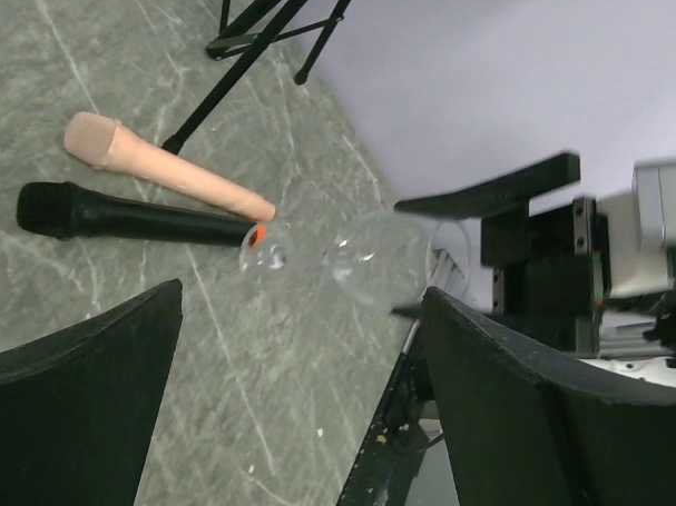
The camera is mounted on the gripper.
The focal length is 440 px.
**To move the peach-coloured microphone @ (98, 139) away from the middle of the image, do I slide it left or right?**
left

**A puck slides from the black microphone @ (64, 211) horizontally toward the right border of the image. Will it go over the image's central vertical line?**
yes

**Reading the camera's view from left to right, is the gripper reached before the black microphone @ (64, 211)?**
no

